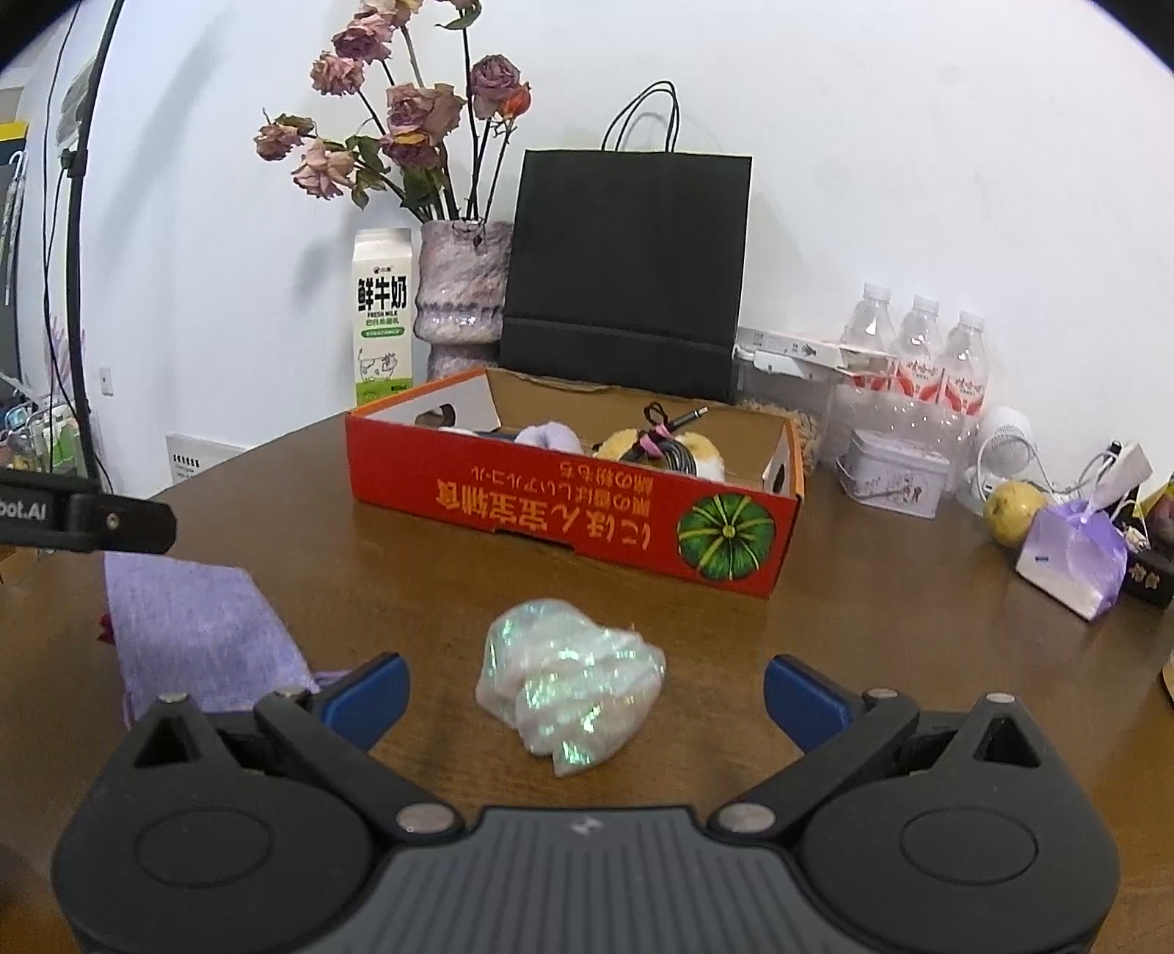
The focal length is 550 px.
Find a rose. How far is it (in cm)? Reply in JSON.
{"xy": [323, 170], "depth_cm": 43.3}
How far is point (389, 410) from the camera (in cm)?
42.0
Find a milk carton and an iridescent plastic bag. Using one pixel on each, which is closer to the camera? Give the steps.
Milk carton: at (385, 276), depth: about 54.2 cm
Iridescent plastic bag: at (577, 687), depth: about 17.3 cm
Depths: 17.3 < 54.2
Answer: iridescent plastic bag
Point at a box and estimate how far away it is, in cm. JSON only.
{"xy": [674, 525], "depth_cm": 32.5}
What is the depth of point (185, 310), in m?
0.852
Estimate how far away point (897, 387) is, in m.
0.519
